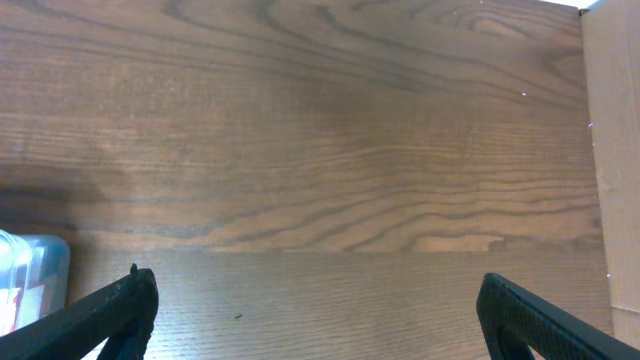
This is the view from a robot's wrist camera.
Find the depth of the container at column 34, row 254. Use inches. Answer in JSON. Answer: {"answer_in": 10}
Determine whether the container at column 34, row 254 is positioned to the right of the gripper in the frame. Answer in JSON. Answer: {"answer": false}
